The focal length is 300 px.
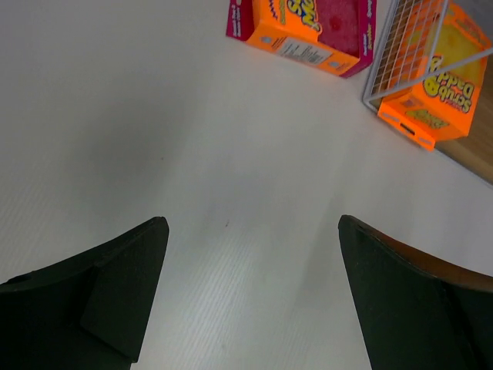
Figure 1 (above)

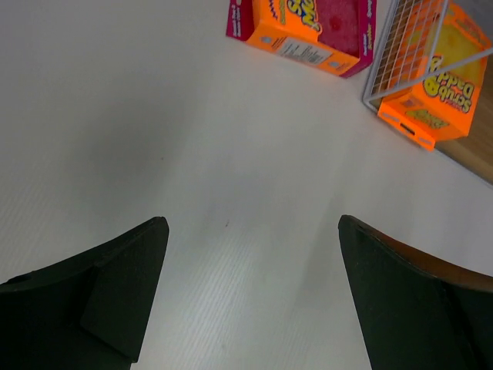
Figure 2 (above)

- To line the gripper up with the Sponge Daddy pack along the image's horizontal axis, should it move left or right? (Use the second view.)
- Right
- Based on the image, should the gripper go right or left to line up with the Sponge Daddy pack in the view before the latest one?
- Right
